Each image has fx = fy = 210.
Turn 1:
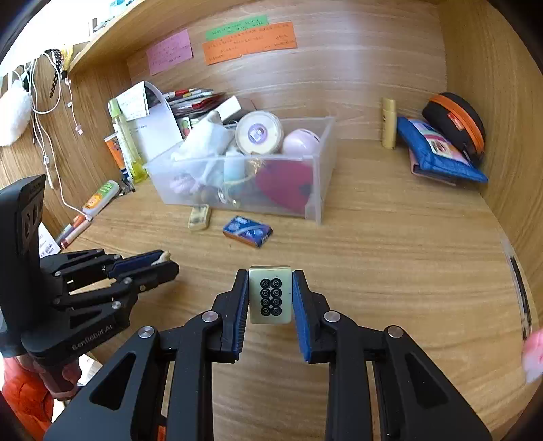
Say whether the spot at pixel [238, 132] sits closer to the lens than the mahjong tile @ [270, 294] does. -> no
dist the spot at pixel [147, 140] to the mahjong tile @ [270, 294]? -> 44.9 cm
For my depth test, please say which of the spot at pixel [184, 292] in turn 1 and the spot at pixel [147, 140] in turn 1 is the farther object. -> the spot at pixel [147, 140] in turn 1
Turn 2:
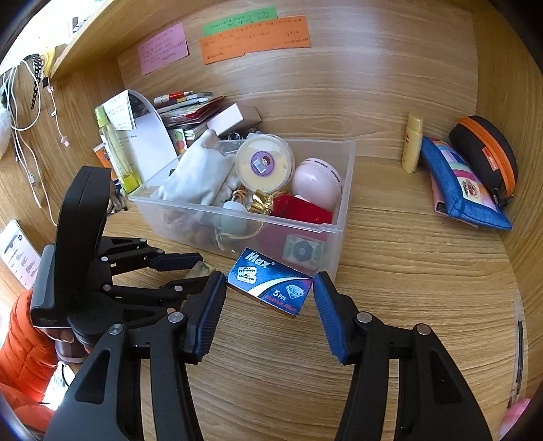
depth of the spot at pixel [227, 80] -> 32.2 cm
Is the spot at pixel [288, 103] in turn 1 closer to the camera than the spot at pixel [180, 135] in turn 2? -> no
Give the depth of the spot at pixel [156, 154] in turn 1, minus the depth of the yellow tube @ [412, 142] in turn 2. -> 15.2 cm
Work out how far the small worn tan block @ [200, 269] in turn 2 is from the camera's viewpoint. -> 21.0 cm
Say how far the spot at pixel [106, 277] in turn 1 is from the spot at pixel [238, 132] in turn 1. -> 23.6 cm
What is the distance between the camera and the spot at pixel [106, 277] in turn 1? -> 14.0 cm
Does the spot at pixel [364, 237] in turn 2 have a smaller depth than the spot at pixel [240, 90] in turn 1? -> yes
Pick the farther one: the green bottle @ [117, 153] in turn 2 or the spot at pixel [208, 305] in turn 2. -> the green bottle @ [117, 153] in turn 2
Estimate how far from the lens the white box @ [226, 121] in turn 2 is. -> 31.1 cm
